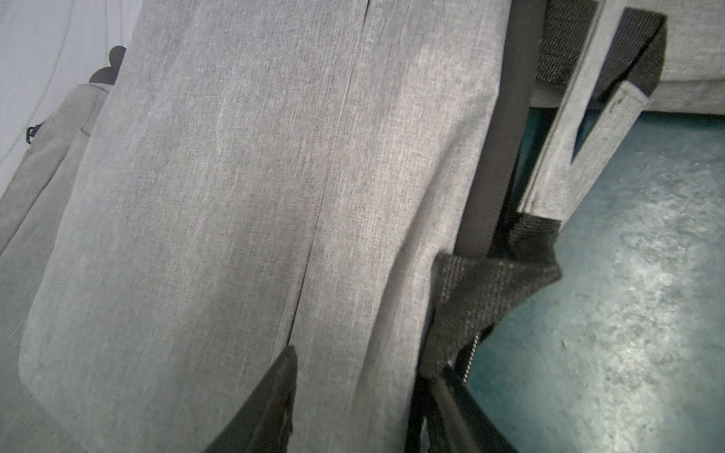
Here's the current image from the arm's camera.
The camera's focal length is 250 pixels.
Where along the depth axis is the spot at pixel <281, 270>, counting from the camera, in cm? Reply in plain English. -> Approximately 12.3 cm.
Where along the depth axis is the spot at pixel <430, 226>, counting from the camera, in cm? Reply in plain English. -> Approximately 9.5 cm.
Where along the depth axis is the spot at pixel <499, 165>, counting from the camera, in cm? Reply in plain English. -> Approximately 9.4 cm.
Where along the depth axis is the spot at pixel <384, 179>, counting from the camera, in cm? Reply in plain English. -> Approximately 10.5 cm.
